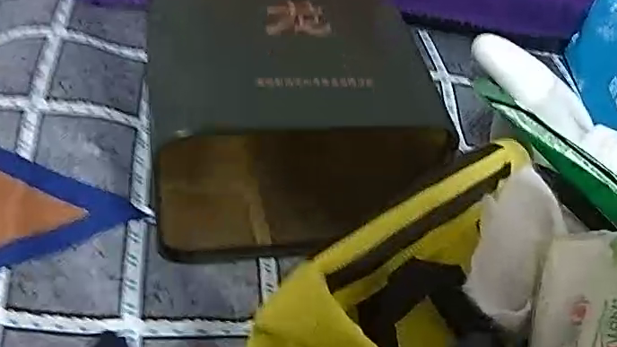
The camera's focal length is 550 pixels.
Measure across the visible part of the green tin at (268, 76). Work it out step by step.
True span: about 7.7 cm
Edges: (143, 82), (428, 69)
Apparent span = sqrt((428 - 143)^2 + (82 - 69)^2) = 285 px
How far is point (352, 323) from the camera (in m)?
0.107
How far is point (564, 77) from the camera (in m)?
0.270
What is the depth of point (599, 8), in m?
0.240
